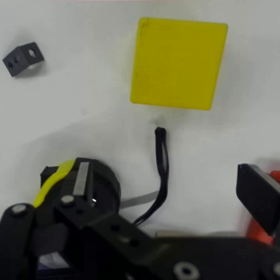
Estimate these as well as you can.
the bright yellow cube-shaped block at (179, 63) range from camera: 6.1 inches
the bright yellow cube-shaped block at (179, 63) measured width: 1.9 inches
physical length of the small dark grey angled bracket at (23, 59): 1.2 inches
